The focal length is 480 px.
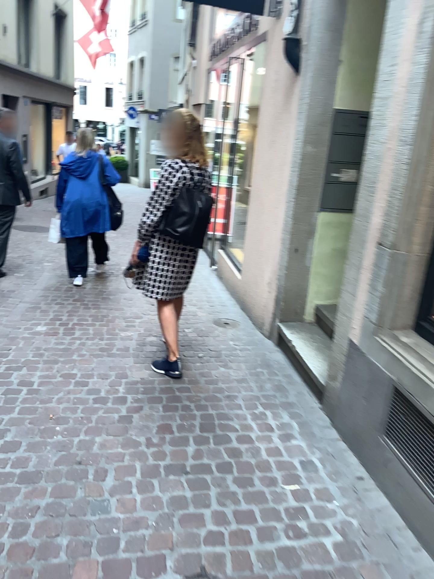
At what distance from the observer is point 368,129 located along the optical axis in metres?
2.33

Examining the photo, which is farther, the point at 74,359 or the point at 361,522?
the point at 74,359

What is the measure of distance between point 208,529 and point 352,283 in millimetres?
1297

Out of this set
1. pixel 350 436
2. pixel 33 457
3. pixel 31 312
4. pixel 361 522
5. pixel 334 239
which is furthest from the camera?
pixel 31 312

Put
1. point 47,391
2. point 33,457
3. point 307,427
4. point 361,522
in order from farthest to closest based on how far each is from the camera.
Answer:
point 47,391
point 307,427
point 33,457
point 361,522

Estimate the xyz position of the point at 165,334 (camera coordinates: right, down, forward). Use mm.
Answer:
(-325, 328, 3064)

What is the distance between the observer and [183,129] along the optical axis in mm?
2885

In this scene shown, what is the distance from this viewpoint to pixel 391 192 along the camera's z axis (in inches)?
81.3

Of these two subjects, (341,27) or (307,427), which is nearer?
(307,427)

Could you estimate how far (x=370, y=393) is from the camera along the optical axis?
2.21 metres

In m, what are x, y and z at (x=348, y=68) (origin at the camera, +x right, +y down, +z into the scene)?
(0.85, -1.38, 3.09)

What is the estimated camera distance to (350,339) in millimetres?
2402

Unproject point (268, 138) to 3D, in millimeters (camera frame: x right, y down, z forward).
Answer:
(446, -1225, 4070)

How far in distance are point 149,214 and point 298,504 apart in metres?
1.76

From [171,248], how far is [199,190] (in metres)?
0.39

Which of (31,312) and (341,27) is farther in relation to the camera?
(31,312)

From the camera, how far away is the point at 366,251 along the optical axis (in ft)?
7.48

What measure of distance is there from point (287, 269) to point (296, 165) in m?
0.74

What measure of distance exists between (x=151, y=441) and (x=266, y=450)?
57cm

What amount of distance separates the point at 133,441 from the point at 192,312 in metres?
2.17

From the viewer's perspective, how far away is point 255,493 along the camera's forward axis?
6.68 feet

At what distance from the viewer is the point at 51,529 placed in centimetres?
176

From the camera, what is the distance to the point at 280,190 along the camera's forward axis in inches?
149
